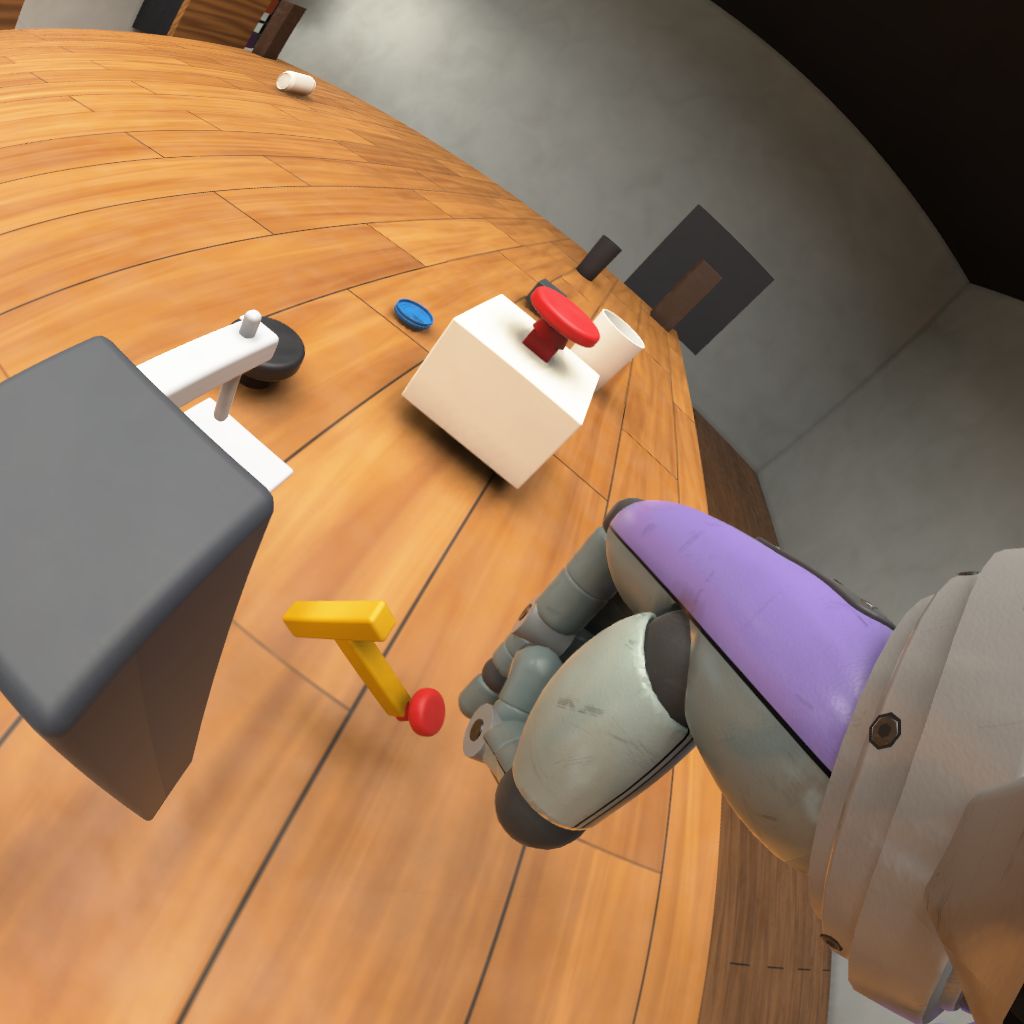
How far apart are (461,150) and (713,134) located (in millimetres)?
2384

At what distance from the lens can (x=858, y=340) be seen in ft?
12.460

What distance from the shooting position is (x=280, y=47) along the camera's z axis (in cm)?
126.7

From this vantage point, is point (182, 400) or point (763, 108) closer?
point (182, 400)

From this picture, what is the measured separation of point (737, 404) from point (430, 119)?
425.4 cm

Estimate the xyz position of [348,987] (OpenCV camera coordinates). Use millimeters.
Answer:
(-70, 204, 131)

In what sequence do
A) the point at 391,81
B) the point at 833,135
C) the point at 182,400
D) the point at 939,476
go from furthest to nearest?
the point at 391,81 > the point at 833,135 > the point at 939,476 > the point at 182,400

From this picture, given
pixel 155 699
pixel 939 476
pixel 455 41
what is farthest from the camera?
pixel 455 41

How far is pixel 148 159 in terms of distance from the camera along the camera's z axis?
0.380 meters

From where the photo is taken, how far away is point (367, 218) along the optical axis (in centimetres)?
62.0

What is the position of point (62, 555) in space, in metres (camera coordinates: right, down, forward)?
(-0.031, 0.003, 0.023)

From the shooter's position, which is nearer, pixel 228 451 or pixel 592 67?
pixel 228 451

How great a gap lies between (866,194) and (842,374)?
6.080 ft

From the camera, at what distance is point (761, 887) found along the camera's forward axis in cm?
131.4

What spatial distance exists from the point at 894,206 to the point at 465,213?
4724 mm

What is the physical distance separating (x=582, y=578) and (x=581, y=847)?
216 mm

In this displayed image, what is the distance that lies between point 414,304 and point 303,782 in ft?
1.568

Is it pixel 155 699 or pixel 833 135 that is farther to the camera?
pixel 833 135

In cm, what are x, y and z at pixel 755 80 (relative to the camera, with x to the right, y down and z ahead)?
(216.5, -383.7, 277.2)

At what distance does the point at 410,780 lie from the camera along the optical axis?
0.717 ft

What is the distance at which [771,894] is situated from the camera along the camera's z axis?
4.315ft

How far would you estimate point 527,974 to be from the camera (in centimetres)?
17.5

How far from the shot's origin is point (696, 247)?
1.858 metres
